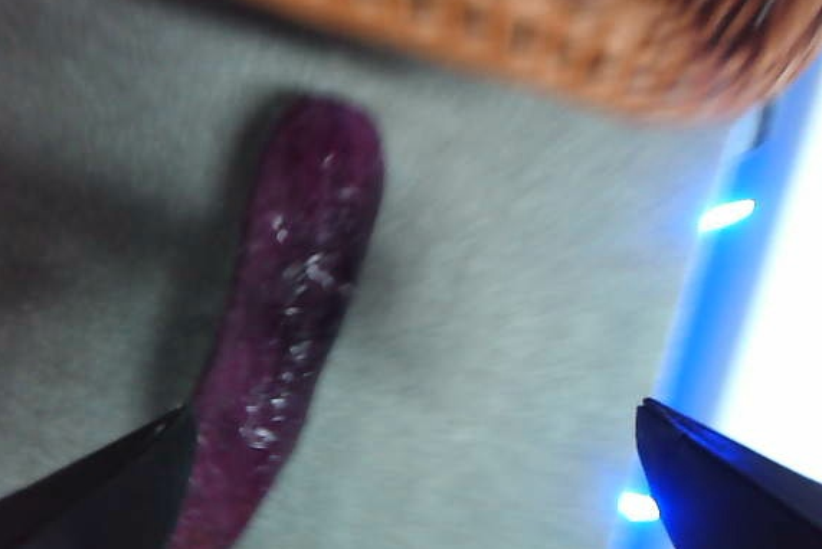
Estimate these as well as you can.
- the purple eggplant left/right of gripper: Left
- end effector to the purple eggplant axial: 4.3 centimeters
